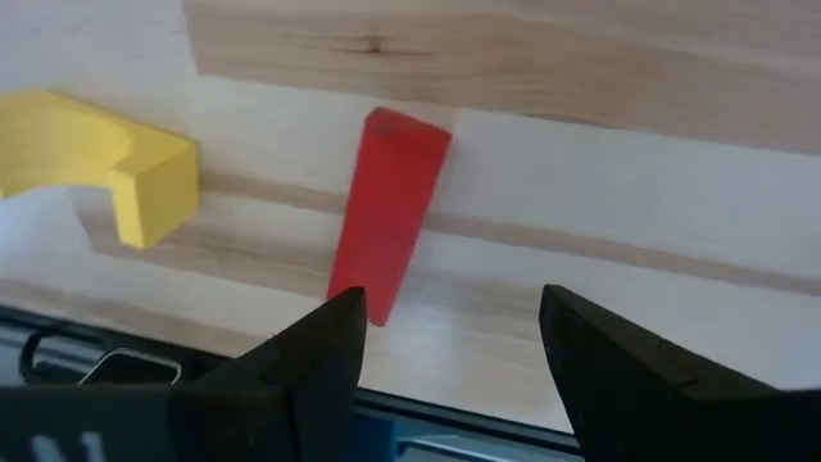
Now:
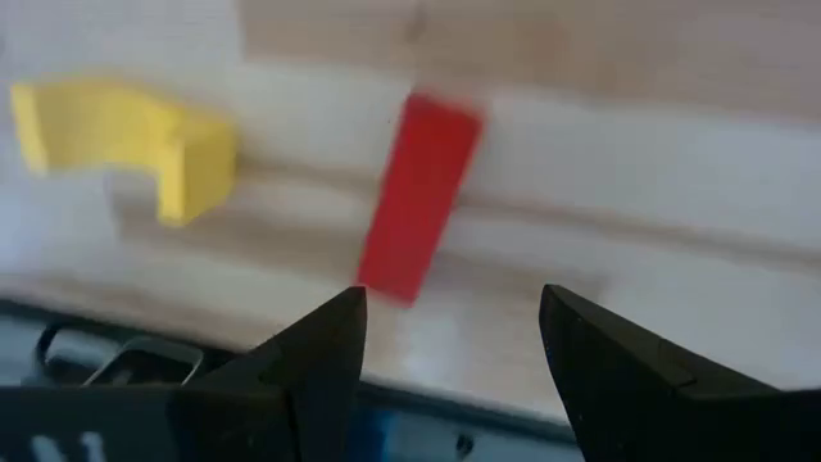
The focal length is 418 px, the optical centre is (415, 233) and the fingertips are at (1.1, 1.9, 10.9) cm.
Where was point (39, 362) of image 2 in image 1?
[25, 368]
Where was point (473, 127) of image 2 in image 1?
[442, 145]
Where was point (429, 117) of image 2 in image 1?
[393, 135]
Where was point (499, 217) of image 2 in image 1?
[470, 236]
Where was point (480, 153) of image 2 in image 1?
[447, 172]
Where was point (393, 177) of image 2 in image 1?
[359, 193]
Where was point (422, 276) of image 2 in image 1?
[395, 293]
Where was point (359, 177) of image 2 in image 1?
[324, 198]
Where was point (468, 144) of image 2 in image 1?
[438, 161]
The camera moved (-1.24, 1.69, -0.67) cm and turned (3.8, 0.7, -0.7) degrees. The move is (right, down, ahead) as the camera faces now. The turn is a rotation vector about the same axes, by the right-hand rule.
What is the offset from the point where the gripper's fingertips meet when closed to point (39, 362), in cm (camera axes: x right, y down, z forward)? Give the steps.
Match in image 1: (25, 368)
Lens distortion: small
Corrected for the turn = (25, 368) rotated by (-3.8, -0.7, 0.7) degrees = (4, 396)
Disparity in x = 4 − 39 = -35 px
Pixels from centre = 4 − 415 = -411 px
Depth = (focal length × move right − pixels from centre × move ahead) ÷ disparity = (418 × (-1.24) − (-411) × (-0.67)) ÷ (-35) = (-518.32 − 275.37) ÷ (-35) = -793.69 ÷ (-35) = 22.7 cm
Right of the camera ≈ -20.7 cm
Down from the camera ≈ 7.1 cm
From the fingertips = (right, down, depth) − fingertips = (-20.7, 7.1, 22.7) − (1.1, 1.9, 10.9) = (-21.8, 5.2, 11.8) cm
Is that point where the fingertips would close? no
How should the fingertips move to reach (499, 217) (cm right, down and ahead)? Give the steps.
Match in image 1: (470, 236)
Lens distortion: small
Corrected for the turn = (470, 236) rotated by (-3.8, -0.7, 0.7) degrees = (465, 264)
Disparity in y = 264 − 217 = 47 px
Pixels from centre = 264 − 233 = 31 px
Depth = (focal length × move down − pixels from centre × move ahead) ÷ disparity = (418 × 1.69 − 31 × (-0.67)) ÷ 47 = (706.42 − (-20.77)) ÷ 47 = 727.19 ÷ 47 = 15.5 cm
Right of the camera = (x − centre x) × depth ÷ focal length = (499 − 415) × 15.5 ÷ 418 = 3.1 cm
Down from the camera = (y − centre y) × depth ÷ focal length = (217 − 233) × 15.5 ÷ 418 = -0.6 cm
From the fingertips = (right, down, depth) − fingertips = (3.1, -0.6, 15.5) − (1.1, 1.9, 10.9) = (2.0, -2.5, 4.6) cm
Is that point where the fingertips would close? no
